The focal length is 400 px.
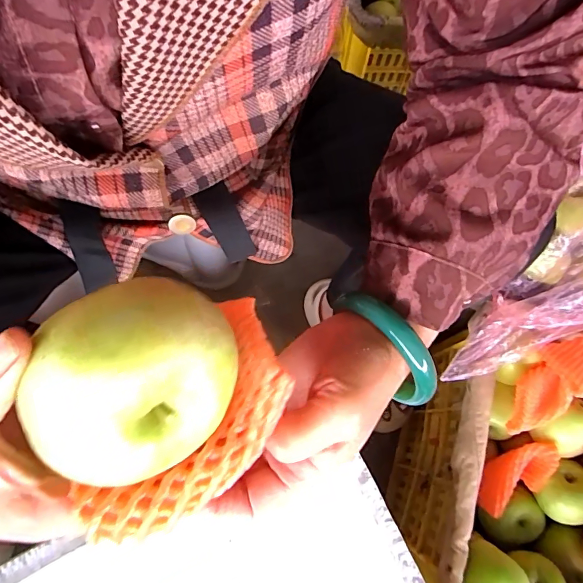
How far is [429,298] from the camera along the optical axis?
22.3cm

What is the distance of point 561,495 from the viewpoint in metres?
0.446

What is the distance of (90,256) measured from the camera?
15.24 inches

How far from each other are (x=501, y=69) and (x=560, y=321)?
0.318 meters

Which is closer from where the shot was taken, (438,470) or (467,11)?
(467,11)

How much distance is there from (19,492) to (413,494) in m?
0.533

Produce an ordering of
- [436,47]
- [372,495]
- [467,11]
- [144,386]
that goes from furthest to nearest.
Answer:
[372,495], [436,47], [467,11], [144,386]

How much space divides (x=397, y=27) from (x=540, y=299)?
468 mm

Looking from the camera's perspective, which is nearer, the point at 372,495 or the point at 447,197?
the point at 447,197

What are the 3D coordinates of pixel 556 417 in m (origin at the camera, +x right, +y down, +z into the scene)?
(0.288, 0.136, 0.440)

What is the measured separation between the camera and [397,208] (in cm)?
25.1

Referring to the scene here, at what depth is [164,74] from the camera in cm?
17.5

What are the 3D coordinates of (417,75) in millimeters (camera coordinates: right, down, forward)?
(81, -139, 249)

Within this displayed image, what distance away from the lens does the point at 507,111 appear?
19.7 centimetres

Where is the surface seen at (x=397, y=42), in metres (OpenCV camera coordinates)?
(0.174, -0.410, 0.632)

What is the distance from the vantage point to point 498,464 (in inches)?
18.27

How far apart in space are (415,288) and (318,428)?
9.4 centimetres

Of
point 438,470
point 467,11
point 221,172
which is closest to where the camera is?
point 467,11

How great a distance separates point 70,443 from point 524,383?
428 mm

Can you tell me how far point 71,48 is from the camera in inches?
6.30

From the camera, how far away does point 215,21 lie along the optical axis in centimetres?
15.8

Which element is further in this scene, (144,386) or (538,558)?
(538,558)

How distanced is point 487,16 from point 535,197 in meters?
0.101
